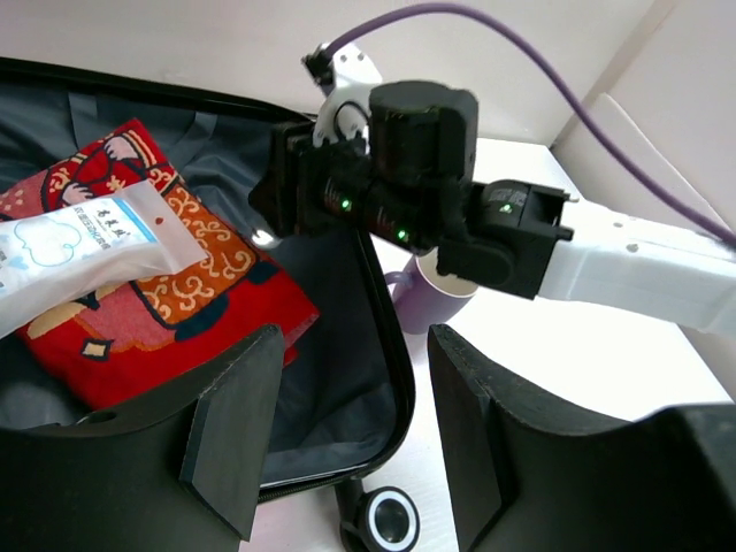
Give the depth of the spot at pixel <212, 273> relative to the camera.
40.4 centimetres, roughly.
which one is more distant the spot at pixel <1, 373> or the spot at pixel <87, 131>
The spot at pixel <87, 131> is farther.
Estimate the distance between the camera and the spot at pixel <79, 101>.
Somewhere near 44.0 centimetres.
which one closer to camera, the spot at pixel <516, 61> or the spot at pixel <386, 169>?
That would be the spot at pixel <386, 169>.
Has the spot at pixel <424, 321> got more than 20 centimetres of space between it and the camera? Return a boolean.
true
